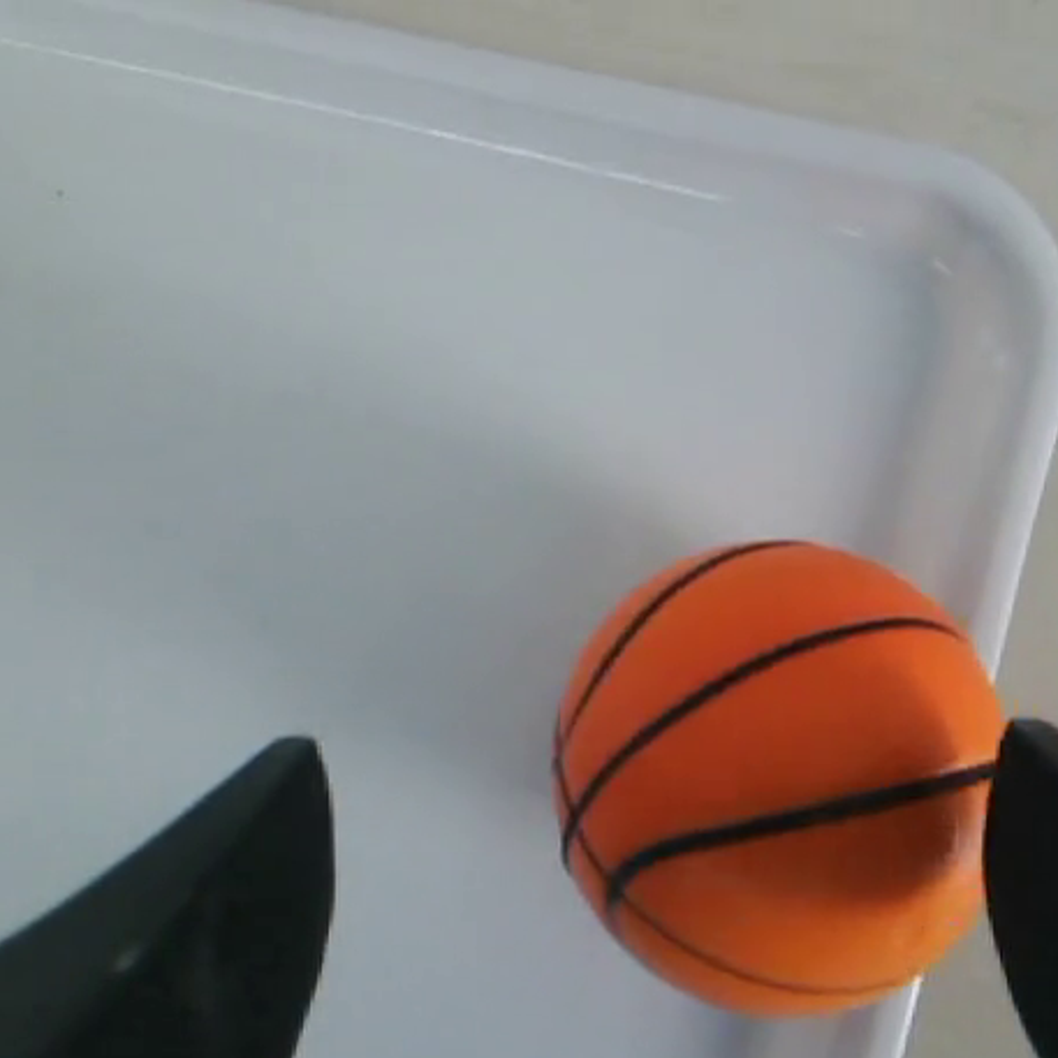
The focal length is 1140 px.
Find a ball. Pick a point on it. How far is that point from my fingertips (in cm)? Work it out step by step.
Where the fingertips would meet: at (653, 814), depth ~ 12.0 cm
Ball: at (781, 776), depth ~ 12.4 cm
Forward = object depth - fingertip depth = 12.4 - 12.0 = 0.4 cm
Right of the fingertips ~ 1.4 cm
Down from the fingertips ~ -0.3 cm
Straight-line distance = sqrt(forward**2 + right**2 + down**2) = sqrt(0.4**2 + 1.4**2 + (-0.3)**2) = 1.5 cm
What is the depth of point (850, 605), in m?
0.135
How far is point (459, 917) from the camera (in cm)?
18.3
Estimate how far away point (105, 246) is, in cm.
20.8
